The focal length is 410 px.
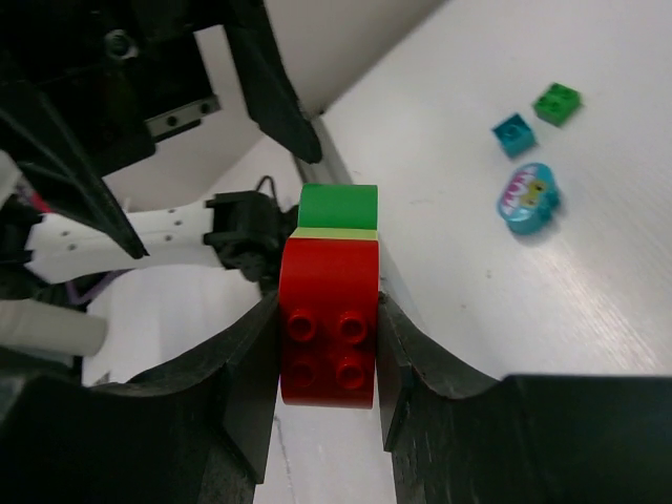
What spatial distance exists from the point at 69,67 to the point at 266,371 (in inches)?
6.56

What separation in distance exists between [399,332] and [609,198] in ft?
1.15

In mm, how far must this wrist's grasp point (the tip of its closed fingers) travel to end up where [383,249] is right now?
349

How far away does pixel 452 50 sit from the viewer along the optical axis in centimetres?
55.0

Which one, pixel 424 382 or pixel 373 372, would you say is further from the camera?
pixel 373 372

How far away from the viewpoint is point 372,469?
39.4 centimetres

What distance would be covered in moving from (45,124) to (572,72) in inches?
18.60

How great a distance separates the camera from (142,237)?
43.5cm

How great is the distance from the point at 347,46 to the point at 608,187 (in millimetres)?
451

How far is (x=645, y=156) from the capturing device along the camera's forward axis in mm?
361

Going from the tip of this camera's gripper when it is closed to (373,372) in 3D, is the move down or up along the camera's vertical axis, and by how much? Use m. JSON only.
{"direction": "down", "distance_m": 0.020}

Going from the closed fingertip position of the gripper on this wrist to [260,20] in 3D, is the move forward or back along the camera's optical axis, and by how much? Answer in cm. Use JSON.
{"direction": "forward", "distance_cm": 4.2}

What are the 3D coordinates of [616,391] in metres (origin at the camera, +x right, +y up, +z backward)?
(0.022, -0.012, -0.033)

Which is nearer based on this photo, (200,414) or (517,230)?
(200,414)

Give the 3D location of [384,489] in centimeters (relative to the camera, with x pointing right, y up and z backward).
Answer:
(3.7, -22.4, -38.0)

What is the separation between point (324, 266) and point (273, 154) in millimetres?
597

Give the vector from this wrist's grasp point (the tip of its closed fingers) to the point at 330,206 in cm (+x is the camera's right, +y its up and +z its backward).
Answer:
(0.0, 3.6, -1.5)

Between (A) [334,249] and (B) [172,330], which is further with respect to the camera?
(B) [172,330]

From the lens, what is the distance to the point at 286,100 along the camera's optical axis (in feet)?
0.62

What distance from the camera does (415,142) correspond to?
0.53 m

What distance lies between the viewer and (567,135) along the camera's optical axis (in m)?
0.41

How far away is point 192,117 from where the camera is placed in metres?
0.23

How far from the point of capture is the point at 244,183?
28.19 inches

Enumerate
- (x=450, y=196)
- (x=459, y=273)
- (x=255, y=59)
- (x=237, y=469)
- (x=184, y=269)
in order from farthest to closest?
(x=184, y=269)
(x=450, y=196)
(x=459, y=273)
(x=255, y=59)
(x=237, y=469)

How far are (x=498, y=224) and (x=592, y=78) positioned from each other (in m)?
0.18

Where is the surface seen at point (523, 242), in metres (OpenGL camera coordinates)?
(0.172, 0.007, -0.396)

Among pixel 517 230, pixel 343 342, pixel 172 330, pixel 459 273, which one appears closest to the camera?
pixel 343 342
